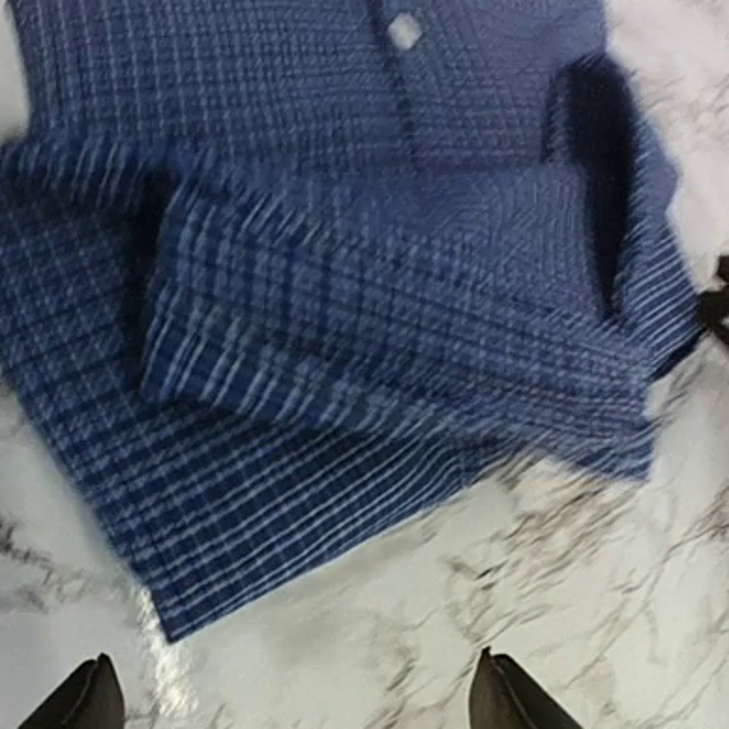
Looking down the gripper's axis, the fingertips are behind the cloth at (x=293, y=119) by 167 millimeters.
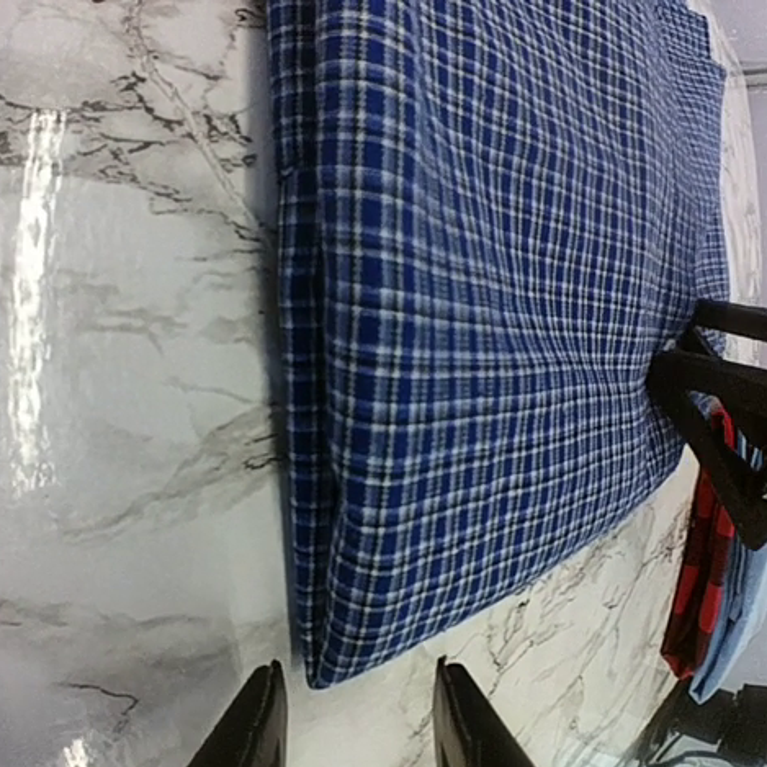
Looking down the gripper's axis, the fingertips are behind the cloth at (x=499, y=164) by 64 millimeters.
